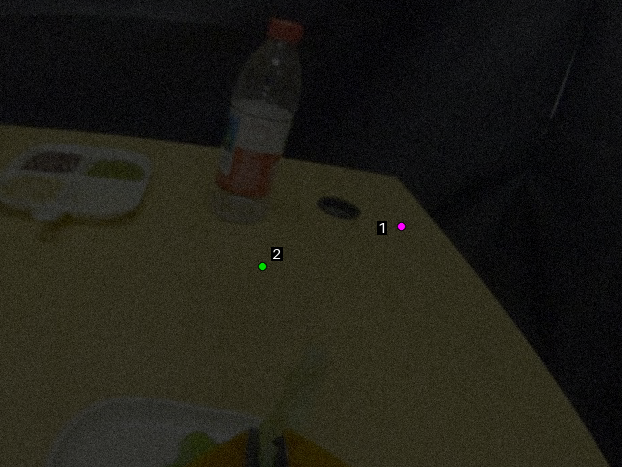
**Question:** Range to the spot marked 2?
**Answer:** 399 millimetres.

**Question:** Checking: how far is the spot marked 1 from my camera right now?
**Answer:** 565 millimetres.

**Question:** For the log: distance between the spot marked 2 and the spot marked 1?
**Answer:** 237 millimetres.

